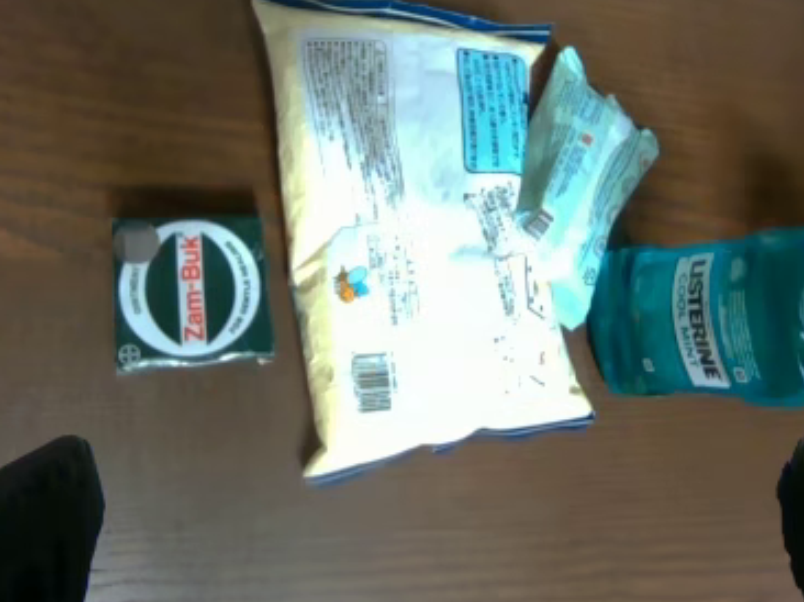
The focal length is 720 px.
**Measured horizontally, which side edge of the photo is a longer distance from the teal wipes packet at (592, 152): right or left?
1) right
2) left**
2

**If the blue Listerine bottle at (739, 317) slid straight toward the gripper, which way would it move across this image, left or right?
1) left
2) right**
1

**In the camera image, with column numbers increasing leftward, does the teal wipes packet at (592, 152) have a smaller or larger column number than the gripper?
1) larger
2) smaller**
2

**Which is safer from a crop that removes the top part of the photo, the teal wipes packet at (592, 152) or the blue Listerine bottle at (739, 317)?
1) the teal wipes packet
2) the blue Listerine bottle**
2

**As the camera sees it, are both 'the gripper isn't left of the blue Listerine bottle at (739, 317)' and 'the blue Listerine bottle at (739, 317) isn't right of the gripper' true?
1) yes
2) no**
2

